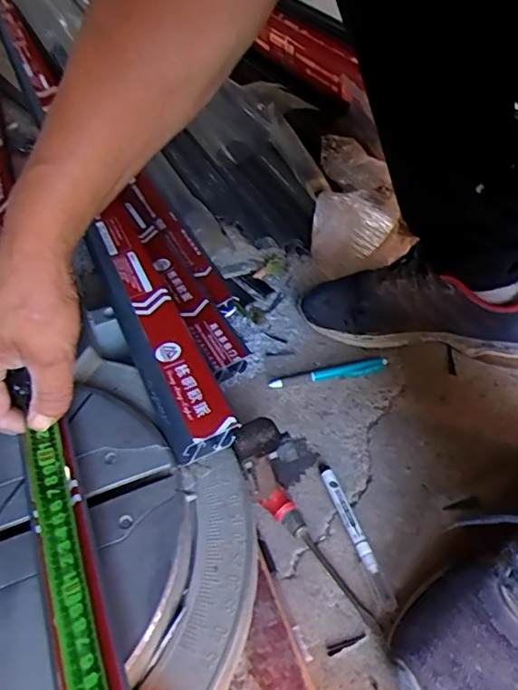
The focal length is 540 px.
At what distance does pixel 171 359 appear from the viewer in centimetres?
46.3

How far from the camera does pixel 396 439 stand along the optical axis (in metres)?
0.535

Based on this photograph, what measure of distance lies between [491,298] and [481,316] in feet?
0.070

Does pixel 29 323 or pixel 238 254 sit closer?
pixel 29 323

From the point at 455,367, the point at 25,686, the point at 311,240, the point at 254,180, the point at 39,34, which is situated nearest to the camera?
the point at 25,686

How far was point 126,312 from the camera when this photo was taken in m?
0.538

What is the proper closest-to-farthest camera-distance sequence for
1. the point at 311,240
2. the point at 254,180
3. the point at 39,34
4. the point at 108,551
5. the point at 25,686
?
the point at 25,686 → the point at 108,551 → the point at 311,240 → the point at 254,180 → the point at 39,34

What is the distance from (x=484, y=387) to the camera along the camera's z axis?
0.578m

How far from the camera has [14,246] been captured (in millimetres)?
341

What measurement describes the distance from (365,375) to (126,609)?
13.92 inches

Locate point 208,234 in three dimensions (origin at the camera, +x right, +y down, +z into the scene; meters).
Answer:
(-0.069, -0.151, 0.733)

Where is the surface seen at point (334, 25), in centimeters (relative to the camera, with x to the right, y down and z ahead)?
(15.9, -67.0, 112.8)

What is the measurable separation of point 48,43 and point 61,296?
54.14 inches

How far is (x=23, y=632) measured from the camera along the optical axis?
33.3cm

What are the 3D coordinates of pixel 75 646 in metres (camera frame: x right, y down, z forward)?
(-0.102, 0.167, 0.298)

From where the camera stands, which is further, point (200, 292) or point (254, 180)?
point (254, 180)

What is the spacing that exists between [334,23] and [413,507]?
1.046 metres

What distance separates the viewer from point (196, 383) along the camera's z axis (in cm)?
44.3

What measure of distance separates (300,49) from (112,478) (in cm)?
94.3

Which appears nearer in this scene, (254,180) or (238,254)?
(238,254)

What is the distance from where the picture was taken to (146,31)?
312 millimetres

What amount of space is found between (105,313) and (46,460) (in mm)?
197

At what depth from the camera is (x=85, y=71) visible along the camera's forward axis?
0.326 m
